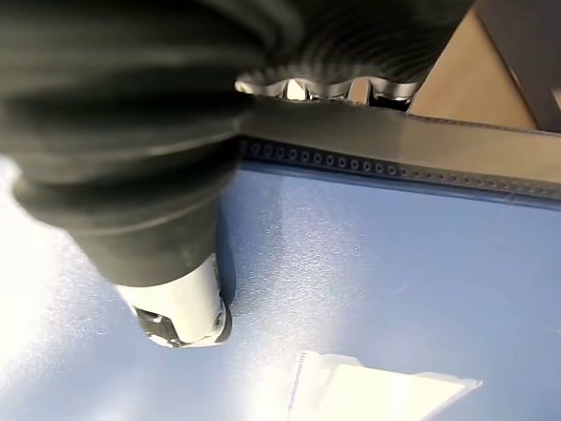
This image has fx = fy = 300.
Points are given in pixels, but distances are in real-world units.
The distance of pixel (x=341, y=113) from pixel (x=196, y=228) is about 5 centimeters.
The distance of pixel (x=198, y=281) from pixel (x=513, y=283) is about 10 centimeters.
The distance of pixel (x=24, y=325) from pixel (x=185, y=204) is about 11 centimeters.
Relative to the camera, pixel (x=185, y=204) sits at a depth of 7 centimeters.
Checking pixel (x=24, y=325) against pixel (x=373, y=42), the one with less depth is pixel (x=373, y=42).
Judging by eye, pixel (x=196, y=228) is 7 centimeters from the camera.
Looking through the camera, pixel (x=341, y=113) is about 8 centimeters away.
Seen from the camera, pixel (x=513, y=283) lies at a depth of 10 centimeters.
